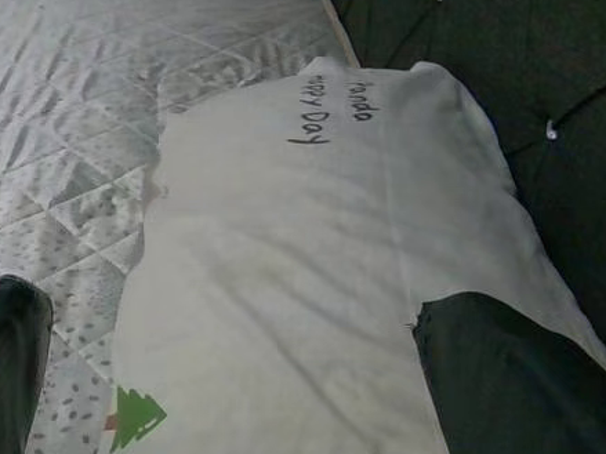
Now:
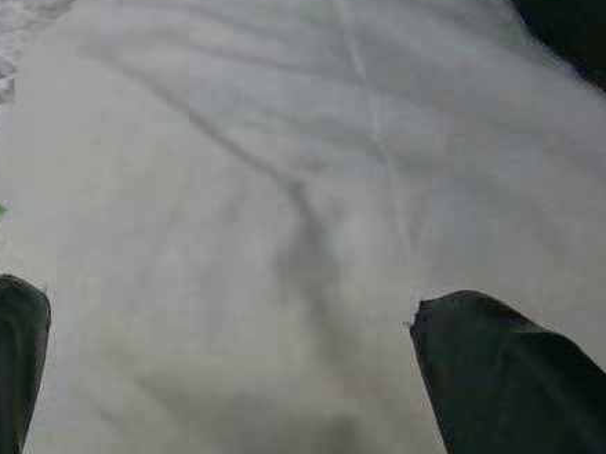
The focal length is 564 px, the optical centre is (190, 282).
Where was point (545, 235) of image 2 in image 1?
out of view
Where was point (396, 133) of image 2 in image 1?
hidden
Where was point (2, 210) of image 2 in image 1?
[163, 417]
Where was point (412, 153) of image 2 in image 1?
hidden
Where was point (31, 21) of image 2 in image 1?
[113, 124]
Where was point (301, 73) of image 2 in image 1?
[376, 346]
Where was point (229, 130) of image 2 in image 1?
[328, 393]
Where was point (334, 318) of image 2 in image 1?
out of view
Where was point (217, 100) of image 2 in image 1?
[318, 362]
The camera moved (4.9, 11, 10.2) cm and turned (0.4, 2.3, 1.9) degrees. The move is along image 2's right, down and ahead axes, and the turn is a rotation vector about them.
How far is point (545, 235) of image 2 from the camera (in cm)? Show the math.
Same point in image 1: out of view, so can't triangulate
Depth by eye: about 15.2 cm
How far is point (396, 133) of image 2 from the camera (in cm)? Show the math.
Same point in image 1: hidden, so can't triangulate
Depth by eye: about 18.0 cm
